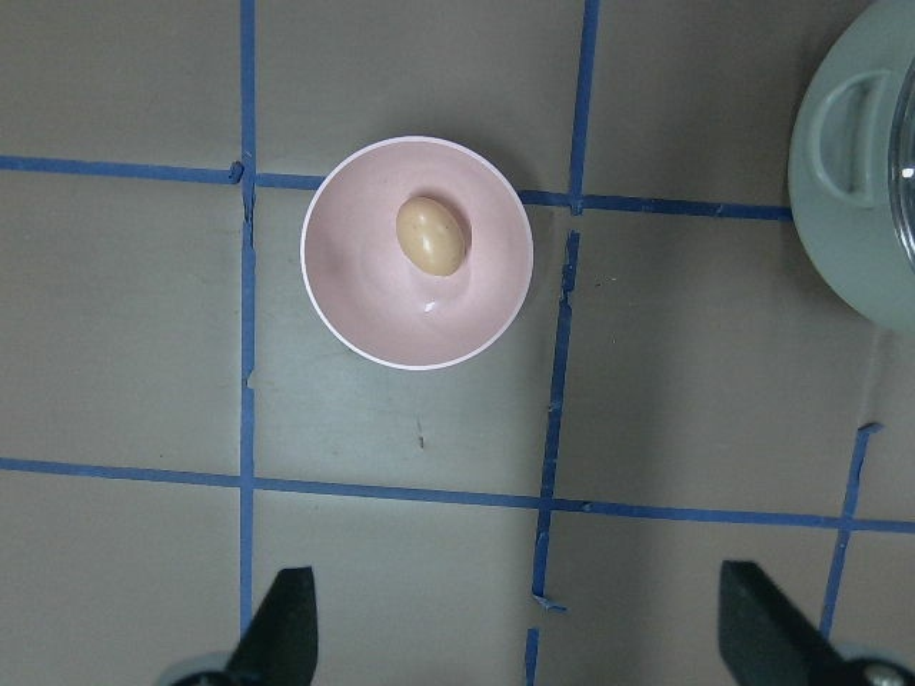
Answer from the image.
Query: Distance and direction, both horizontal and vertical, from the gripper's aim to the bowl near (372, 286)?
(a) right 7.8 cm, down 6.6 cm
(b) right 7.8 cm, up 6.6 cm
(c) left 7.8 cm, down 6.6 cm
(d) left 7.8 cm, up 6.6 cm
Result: d
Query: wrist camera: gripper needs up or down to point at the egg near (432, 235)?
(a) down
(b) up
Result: b
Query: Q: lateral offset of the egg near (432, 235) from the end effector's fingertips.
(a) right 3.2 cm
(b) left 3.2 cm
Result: b
